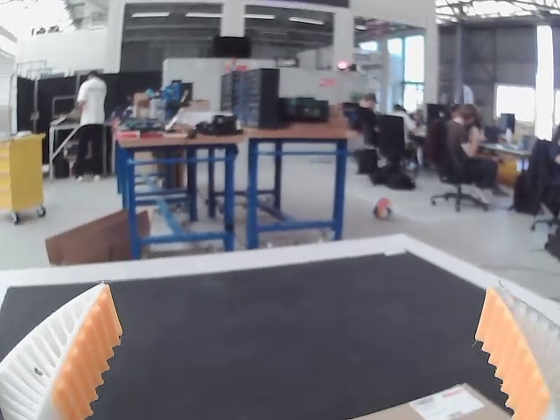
**Question:** Tell me how far into the scene the surface at (464, 193) sits, measured from the camera.
**Answer:** ~5.24 metres

**Question:** Which is farther away in this picture, the box near (438, 407) or the surface at (312, 25)? Not visible? Then just say 'not visible'.
**Answer:** the surface at (312, 25)

**Question:** What's the depth of the surface at (106, 234) in this frame?
**Answer:** ~2.71 metres

